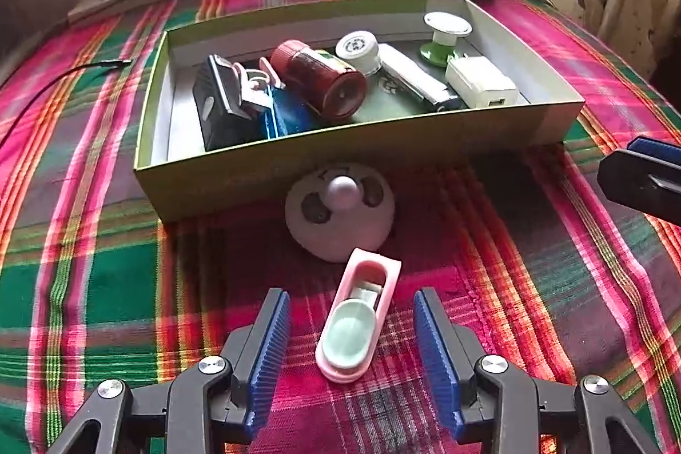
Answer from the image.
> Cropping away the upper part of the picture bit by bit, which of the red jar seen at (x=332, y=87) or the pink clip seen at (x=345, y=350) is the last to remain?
the pink clip
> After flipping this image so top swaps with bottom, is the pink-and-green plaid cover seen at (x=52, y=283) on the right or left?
left
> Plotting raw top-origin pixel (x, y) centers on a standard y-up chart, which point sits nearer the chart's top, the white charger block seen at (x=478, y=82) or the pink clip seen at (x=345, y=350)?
the pink clip
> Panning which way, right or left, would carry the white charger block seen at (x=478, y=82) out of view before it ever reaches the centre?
left
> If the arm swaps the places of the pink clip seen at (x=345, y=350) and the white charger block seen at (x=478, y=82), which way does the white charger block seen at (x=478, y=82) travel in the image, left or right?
left
